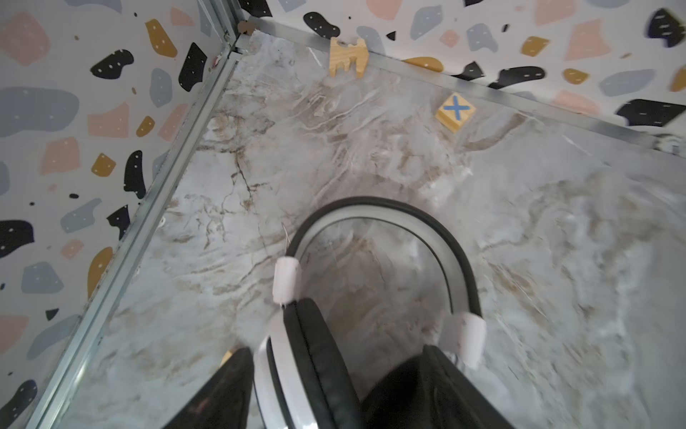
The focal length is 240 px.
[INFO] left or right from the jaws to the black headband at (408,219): Right
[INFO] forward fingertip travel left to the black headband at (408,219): 6 in
